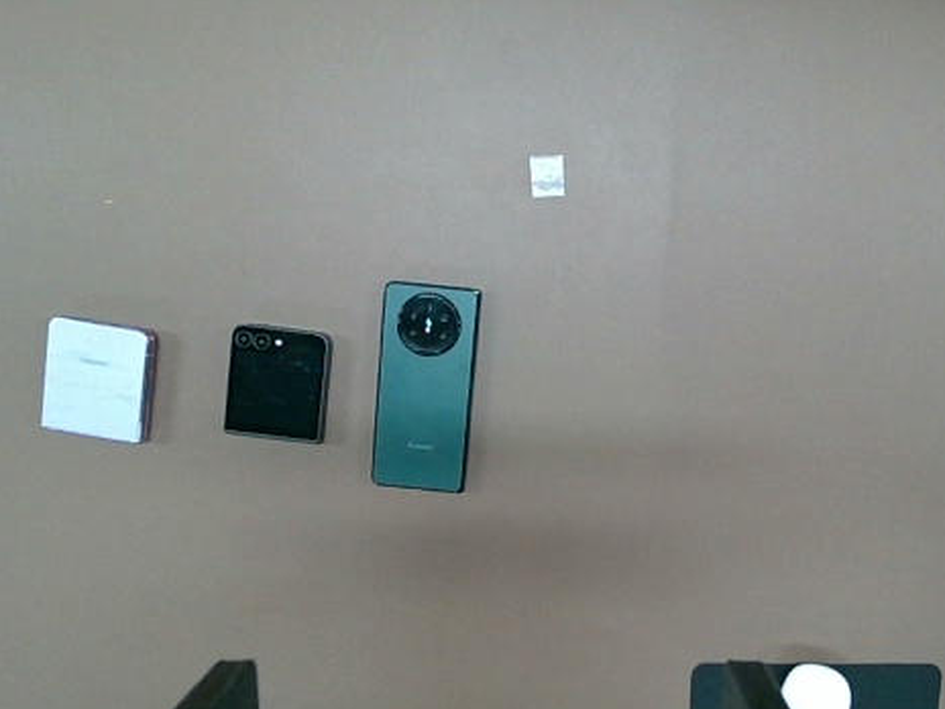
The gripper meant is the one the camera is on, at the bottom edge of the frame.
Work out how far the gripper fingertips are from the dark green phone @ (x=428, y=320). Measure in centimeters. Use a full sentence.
The gap between the jaw tips and the dark green phone @ (x=428, y=320) is about 43.8 cm.
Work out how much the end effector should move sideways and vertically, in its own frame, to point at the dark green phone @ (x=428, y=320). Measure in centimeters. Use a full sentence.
In the end effector's frame, pointing the fingers straight at the dark green phone @ (x=428, y=320) calls for a shift of 7.4 cm to the left and 7.0 cm up.
